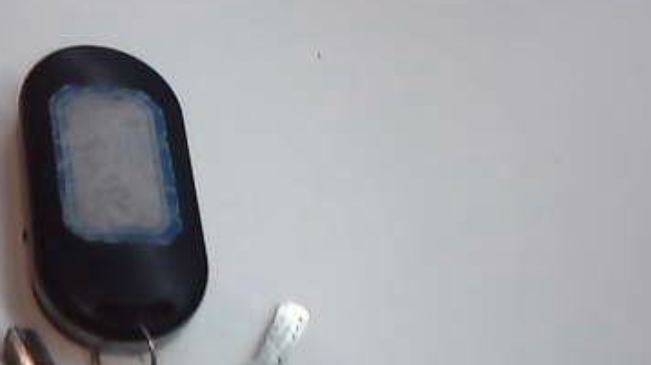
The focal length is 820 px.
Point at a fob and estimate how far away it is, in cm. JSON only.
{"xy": [113, 222], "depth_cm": 16.4}
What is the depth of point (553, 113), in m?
0.260
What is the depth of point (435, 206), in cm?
22.2
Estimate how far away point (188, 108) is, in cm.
20.2
